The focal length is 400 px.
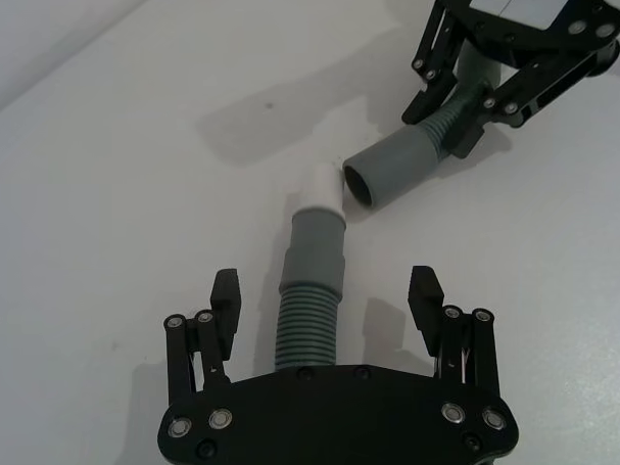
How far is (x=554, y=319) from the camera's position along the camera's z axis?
0.182 m

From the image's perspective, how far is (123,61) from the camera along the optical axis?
31.5cm

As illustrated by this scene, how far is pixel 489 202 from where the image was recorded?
218mm

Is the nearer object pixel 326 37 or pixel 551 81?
pixel 551 81

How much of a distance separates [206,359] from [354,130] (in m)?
0.176

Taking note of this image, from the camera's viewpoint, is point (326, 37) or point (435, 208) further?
point (326, 37)

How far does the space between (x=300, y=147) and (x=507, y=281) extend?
141 millimetres

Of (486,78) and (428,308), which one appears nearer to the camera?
(428,308)

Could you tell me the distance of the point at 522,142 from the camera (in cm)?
24.1

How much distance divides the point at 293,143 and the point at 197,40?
138mm

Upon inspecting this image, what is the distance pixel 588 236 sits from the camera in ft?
0.679

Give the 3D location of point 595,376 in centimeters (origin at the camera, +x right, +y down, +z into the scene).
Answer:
(12.2, 6.1, 16.9)

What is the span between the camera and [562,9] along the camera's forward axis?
0.190m

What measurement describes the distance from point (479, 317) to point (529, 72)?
131 millimetres

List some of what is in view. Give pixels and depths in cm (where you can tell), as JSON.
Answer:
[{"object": "tipped cuff", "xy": [317, 238]}, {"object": "table", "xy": [108, 192], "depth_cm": 25.4}]

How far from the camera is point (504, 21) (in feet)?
0.667

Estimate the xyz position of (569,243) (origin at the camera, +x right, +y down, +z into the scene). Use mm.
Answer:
(133, 6, 205)

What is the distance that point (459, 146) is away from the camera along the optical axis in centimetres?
21.1
